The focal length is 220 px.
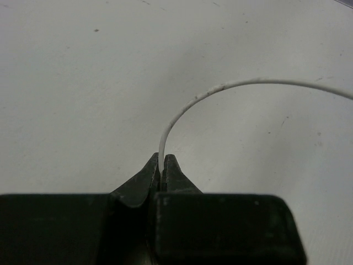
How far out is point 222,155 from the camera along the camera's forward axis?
0.279 m

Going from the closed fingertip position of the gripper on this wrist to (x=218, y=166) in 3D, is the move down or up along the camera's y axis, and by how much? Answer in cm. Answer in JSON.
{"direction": "down", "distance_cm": 2.4}

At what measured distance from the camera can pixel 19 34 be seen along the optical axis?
339 mm

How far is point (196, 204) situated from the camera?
0.033 m

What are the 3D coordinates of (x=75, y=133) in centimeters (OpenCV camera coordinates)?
(-12.4, -0.2, 27.6)

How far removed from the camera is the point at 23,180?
24.5 cm

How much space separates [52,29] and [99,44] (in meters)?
0.086

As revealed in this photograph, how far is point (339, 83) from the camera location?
1.144 ft

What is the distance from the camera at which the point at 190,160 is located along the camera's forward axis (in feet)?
0.894

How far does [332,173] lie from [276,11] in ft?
1.056

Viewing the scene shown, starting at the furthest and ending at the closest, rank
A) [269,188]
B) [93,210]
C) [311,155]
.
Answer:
1. [311,155]
2. [269,188]
3. [93,210]

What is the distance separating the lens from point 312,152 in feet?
0.954

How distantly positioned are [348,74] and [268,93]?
15.6 cm

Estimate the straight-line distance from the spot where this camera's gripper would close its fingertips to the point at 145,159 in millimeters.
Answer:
123

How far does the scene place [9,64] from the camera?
31.3 centimetres

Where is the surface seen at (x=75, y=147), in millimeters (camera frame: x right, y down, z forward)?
(-120, 16, 267)

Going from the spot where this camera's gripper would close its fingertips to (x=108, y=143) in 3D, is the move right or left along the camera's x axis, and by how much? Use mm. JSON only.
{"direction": "left", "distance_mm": 75}

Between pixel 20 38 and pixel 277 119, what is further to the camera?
pixel 20 38

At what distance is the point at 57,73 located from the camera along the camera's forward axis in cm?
31.3

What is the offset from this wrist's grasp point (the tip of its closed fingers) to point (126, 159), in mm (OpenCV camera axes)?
(-51, 14, 117)

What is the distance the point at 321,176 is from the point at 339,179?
0.88 inches

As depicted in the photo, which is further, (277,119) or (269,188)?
(277,119)

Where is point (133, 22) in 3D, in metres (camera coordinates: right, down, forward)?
(-0.067, -0.195, 0.372)

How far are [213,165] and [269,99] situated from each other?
0.141 metres

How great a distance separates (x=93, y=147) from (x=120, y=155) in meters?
0.035

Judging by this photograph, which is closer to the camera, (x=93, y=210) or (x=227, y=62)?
(x=93, y=210)

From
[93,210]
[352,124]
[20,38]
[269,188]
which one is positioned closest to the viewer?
[93,210]
